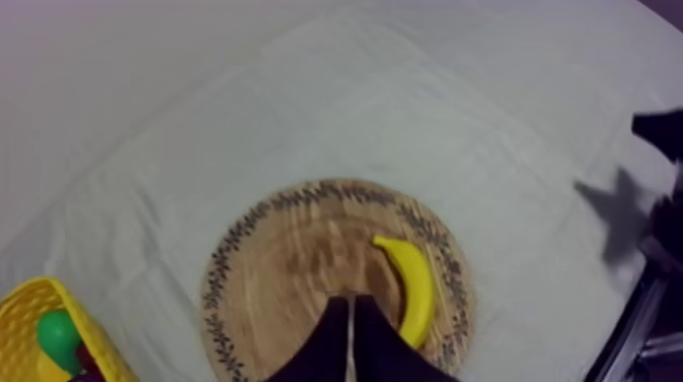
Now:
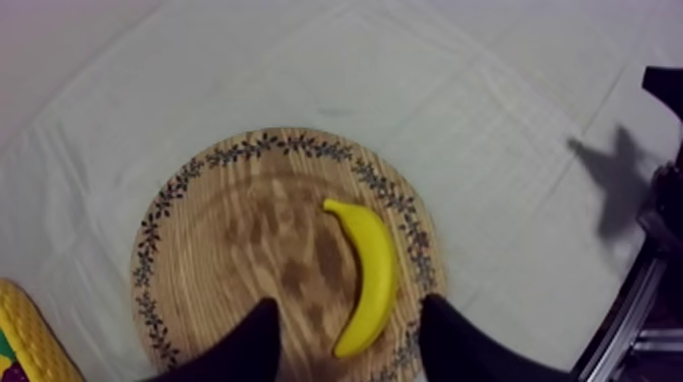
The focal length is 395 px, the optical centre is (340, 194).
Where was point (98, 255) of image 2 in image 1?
[167, 282]
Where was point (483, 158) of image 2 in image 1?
[502, 202]
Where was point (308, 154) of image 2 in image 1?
[359, 200]
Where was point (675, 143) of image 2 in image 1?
[671, 180]
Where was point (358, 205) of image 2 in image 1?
[401, 241]
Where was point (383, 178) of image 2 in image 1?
[422, 219]
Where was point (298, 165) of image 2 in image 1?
[350, 209]
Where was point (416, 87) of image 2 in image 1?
[445, 145]
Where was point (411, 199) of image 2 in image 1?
[444, 235]
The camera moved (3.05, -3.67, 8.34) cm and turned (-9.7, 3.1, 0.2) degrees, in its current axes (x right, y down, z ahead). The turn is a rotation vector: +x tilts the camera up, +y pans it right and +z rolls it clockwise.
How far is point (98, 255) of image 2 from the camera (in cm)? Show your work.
In image 1: (167, 282)
Lens distortion: too large to triangulate
Depth by eye ≈ 40.4 cm
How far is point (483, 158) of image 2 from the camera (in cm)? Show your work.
In image 1: (502, 202)
Lens distortion: too large to triangulate
Depth by eye ≈ 43.1 cm
